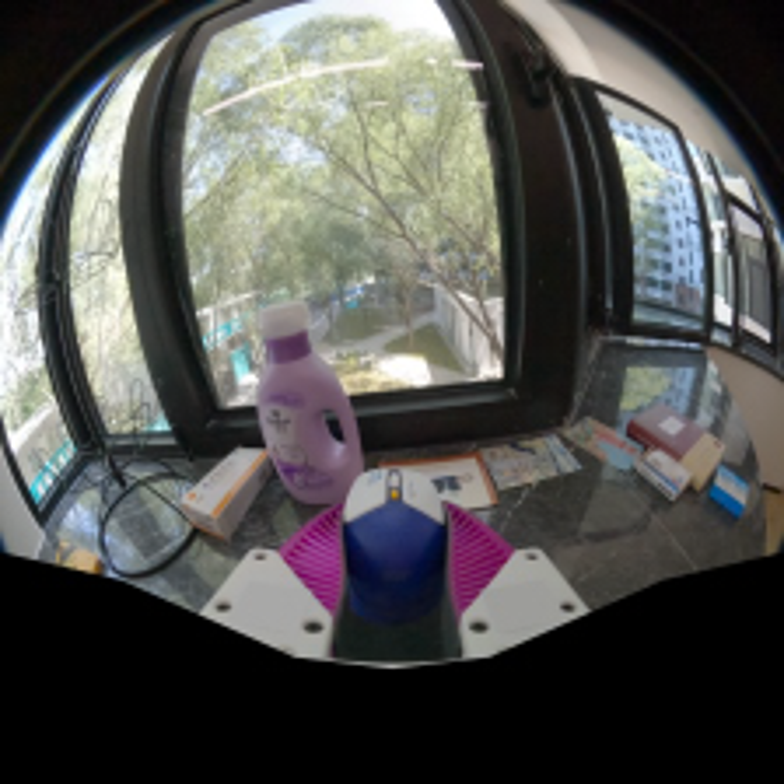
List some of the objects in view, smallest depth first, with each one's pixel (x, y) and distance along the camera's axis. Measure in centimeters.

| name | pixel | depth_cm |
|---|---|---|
| purple detergent bottle | [299, 386] | 33.4 |
| small white box | [225, 495] | 35.6 |
| framed paper card | [463, 481] | 41.9 |

